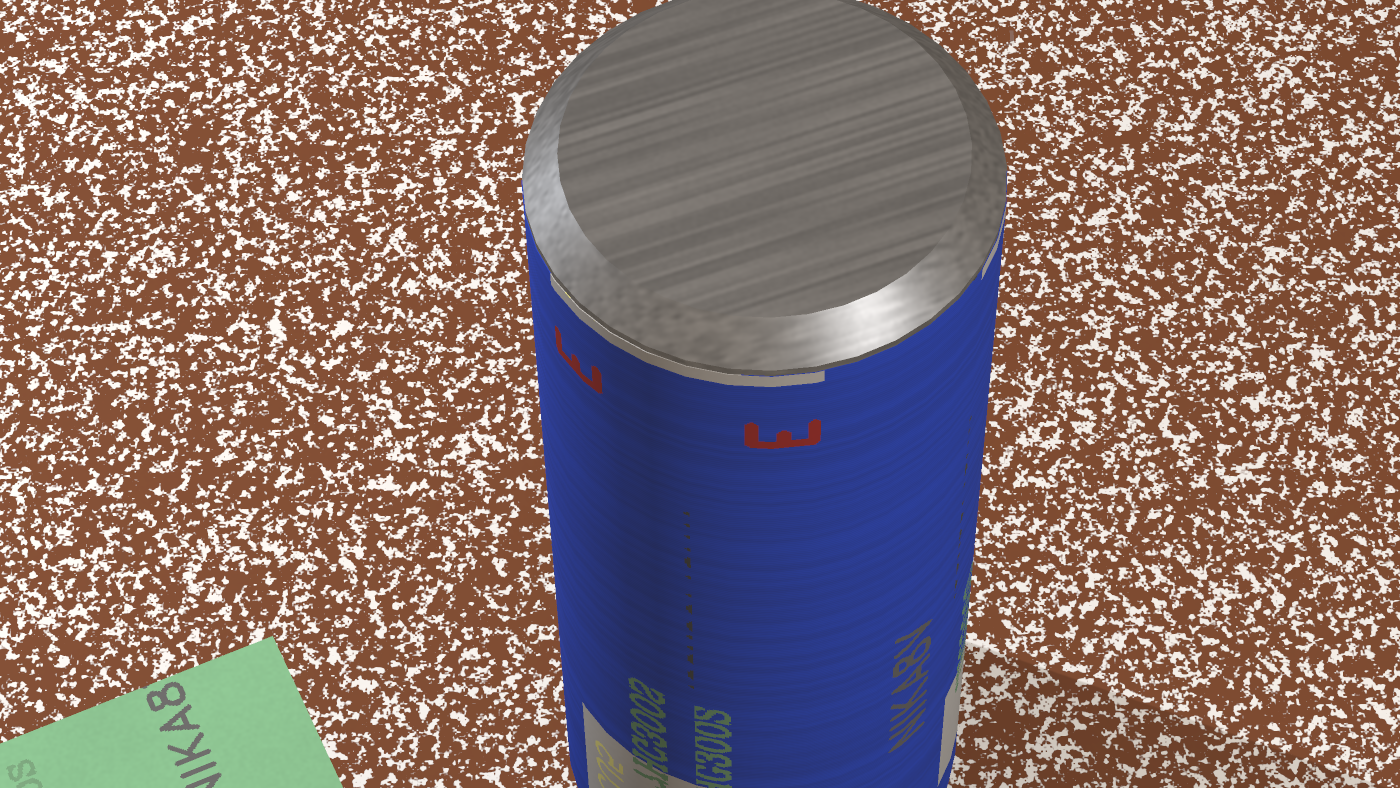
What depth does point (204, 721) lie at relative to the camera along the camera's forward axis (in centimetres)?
48.5

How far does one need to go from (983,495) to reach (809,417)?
14.1 centimetres

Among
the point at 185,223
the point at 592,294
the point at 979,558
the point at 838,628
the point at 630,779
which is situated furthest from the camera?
the point at 185,223

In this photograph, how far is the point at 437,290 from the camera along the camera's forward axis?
561mm

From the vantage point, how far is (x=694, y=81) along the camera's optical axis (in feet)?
1.348

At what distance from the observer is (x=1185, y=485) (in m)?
0.540

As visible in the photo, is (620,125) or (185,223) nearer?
(620,125)

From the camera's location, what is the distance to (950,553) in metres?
0.447

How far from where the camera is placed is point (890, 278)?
39.6 centimetres

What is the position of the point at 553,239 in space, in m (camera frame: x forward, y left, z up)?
(0.402, 0.016, 0.017)

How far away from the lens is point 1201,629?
52.6 cm

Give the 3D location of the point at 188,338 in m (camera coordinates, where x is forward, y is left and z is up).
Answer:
(0.556, 0.076, 0.008)

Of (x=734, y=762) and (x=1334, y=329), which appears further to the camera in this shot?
(x=1334, y=329)

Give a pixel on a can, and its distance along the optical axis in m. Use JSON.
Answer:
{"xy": [763, 391], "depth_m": 0.397}

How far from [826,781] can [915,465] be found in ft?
0.217

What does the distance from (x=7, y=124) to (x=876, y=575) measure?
0.203 metres

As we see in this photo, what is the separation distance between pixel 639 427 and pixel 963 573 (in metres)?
0.066

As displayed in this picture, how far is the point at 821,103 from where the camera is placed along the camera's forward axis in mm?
409
